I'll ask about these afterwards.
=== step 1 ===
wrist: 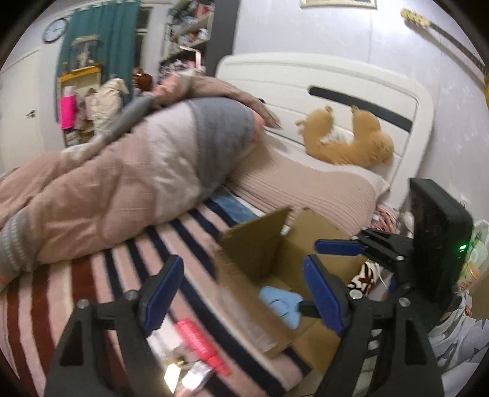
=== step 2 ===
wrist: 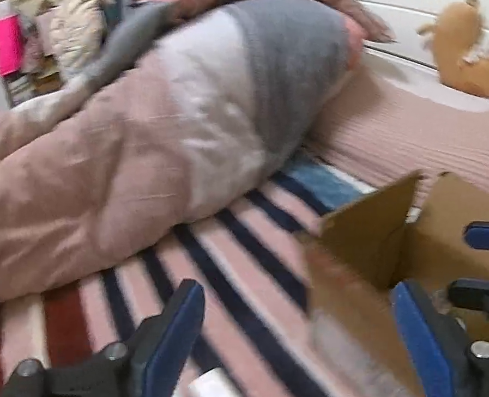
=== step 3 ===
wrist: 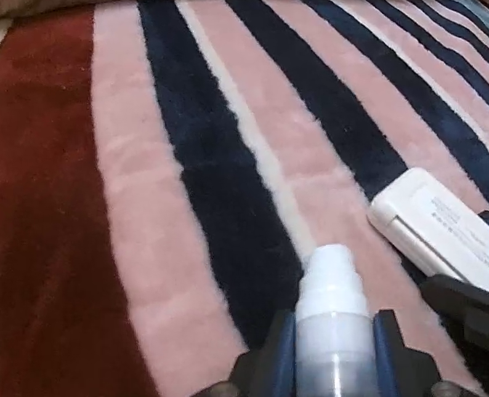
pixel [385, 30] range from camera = 0.271 m
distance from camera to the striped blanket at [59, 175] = 0.144 m
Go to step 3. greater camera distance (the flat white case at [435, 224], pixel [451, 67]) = pixel [451, 67]
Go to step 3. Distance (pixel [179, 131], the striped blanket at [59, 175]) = 0.057 m
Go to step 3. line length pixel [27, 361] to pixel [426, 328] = 0.140 m
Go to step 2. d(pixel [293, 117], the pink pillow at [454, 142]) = 0.287 m
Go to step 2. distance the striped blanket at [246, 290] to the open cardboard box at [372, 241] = 0.180 m
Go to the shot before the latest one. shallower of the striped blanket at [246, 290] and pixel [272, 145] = the striped blanket at [246, 290]
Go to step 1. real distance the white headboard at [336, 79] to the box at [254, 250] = 0.854 m
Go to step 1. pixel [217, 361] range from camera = 0.215 m
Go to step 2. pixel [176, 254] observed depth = 0.484 m
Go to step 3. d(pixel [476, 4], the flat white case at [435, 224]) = 0.440 m
